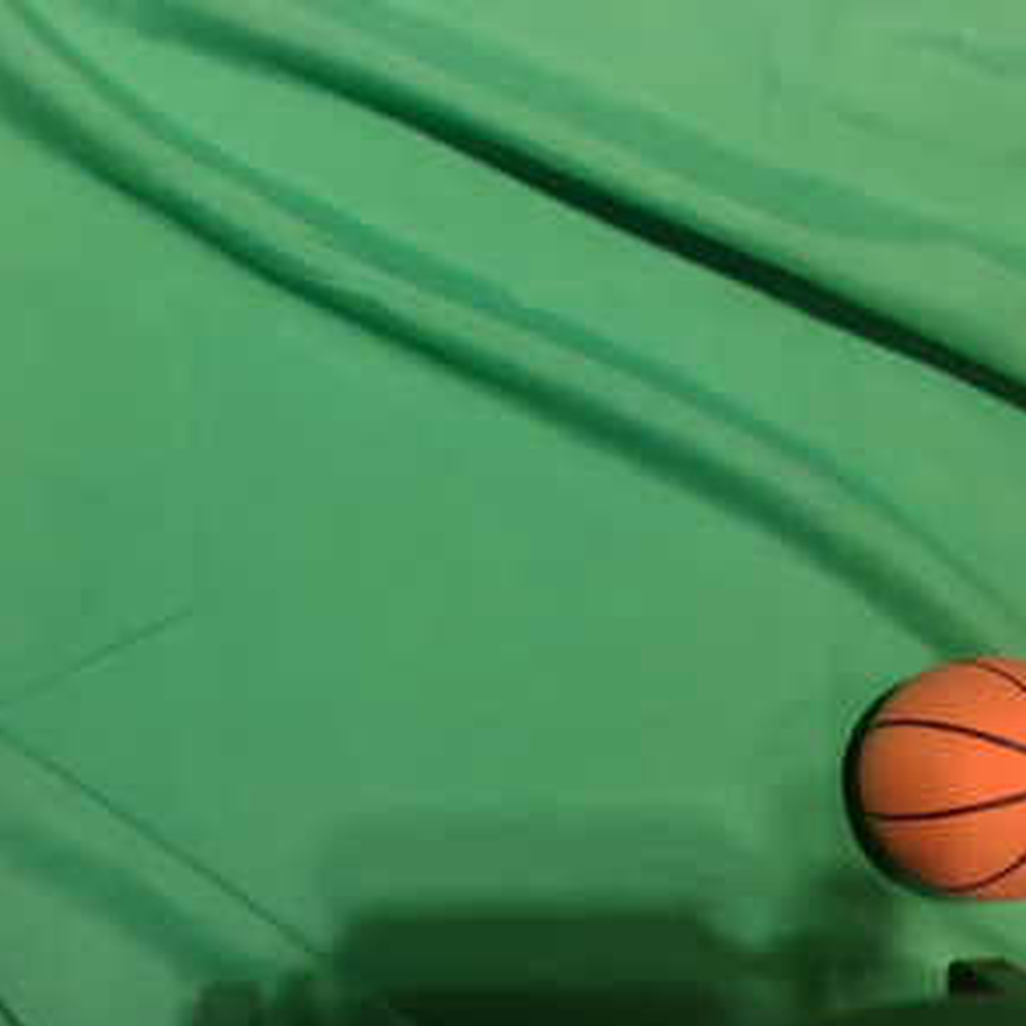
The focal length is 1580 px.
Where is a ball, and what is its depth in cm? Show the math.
Location: (992, 782)
Edge pixels: (990, 660), (990, 898)
Size in pixels = 898 - 660 = 238 px
Actual size: about 5.7 cm
Depth = focal length * actual size / size in pixels = 1580 * 5.7 / 238 = 37.8 cm
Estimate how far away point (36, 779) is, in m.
0.42
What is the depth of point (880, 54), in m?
0.42
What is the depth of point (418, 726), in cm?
42.3
